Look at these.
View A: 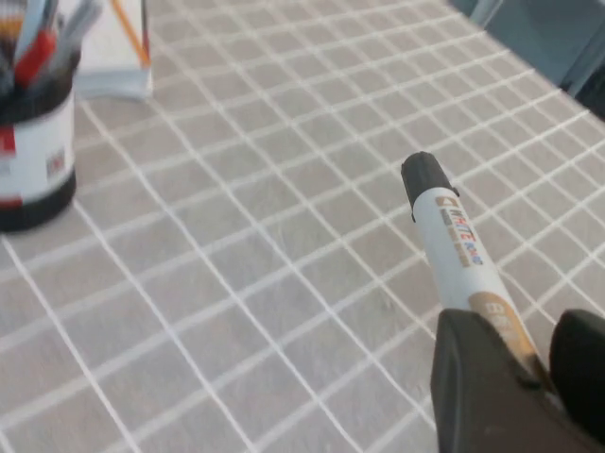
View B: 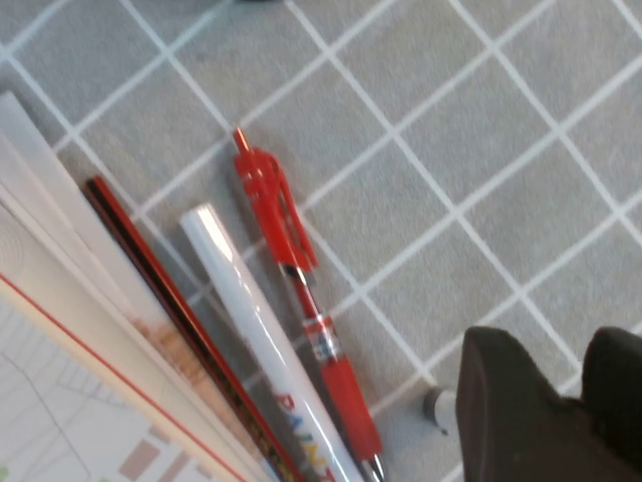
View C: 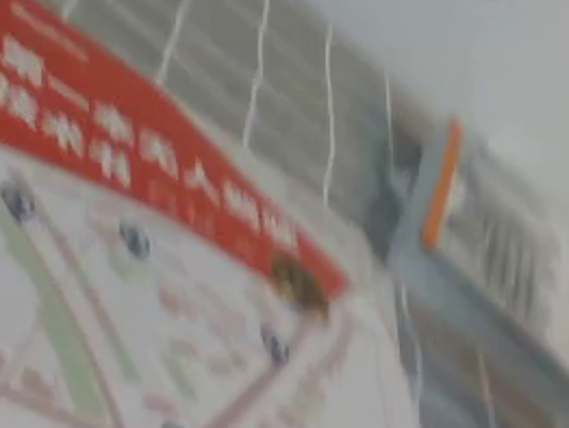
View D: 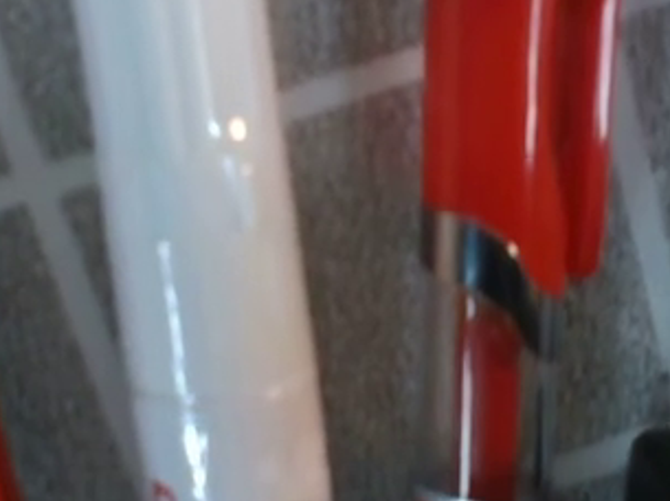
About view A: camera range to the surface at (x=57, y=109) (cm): 30.3
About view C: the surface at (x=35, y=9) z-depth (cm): 40.9
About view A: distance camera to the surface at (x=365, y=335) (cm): 35.7
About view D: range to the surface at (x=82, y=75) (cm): 10.4
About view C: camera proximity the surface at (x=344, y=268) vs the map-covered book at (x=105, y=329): map-covered book at (x=105, y=329)
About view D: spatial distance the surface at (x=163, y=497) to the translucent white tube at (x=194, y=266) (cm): 1.9
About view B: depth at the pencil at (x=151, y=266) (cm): 23.3
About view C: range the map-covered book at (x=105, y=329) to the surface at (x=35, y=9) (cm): 13.3
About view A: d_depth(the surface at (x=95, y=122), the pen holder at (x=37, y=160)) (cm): 10.3
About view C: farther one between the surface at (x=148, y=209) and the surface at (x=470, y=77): surface at (x=470, y=77)
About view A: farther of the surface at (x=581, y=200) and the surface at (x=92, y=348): surface at (x=581, y=200)
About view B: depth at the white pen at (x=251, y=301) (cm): 22.5
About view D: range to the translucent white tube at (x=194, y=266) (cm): 9.8
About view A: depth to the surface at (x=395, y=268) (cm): 40.1
